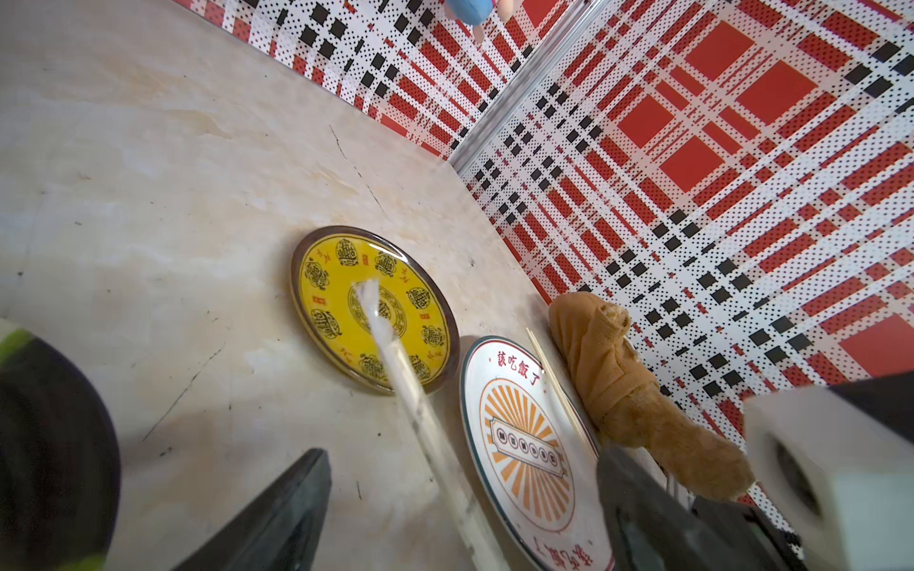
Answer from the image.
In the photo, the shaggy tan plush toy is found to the right of the gripper.
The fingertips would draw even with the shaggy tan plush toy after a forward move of 0.22 meters.
